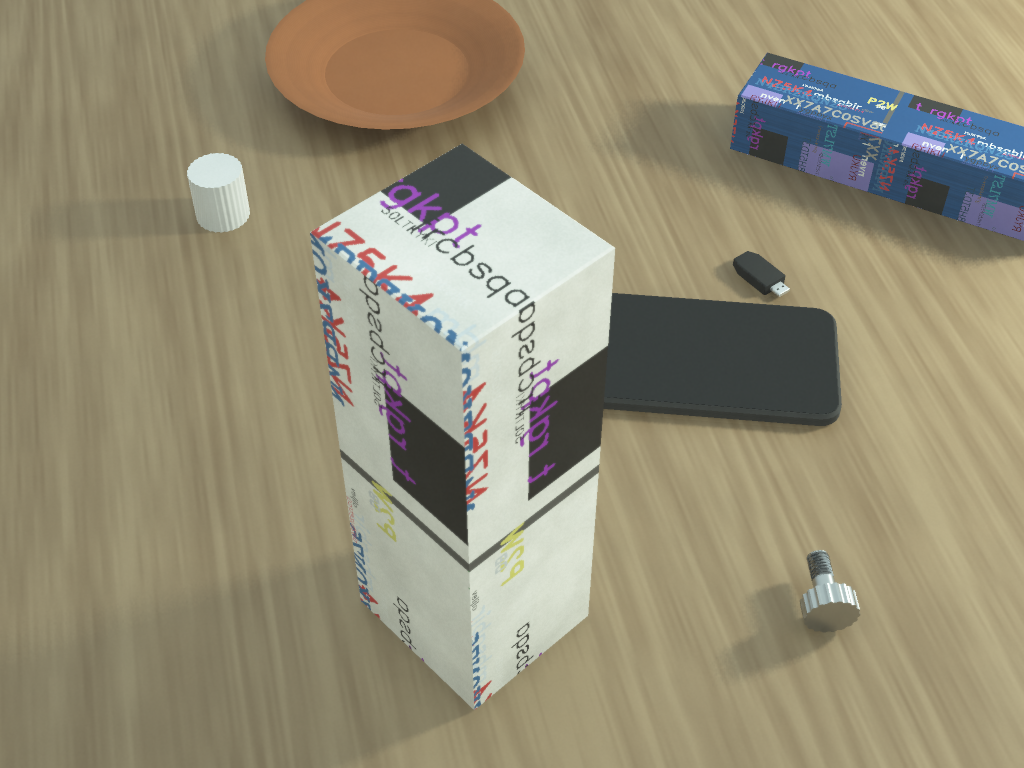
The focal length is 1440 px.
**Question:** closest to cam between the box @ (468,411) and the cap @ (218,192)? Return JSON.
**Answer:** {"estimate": "box"}

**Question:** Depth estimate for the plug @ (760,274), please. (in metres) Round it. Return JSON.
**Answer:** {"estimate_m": 0.76}

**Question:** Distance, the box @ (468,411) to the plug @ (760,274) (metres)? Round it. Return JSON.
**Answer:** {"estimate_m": 0.34}

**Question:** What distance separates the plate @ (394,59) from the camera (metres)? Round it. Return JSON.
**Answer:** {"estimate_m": 0.89}

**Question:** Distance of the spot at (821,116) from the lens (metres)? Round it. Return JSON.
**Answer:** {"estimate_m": 0.79}

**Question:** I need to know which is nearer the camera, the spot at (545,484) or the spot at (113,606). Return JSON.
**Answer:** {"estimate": "spot at (545,484)"}

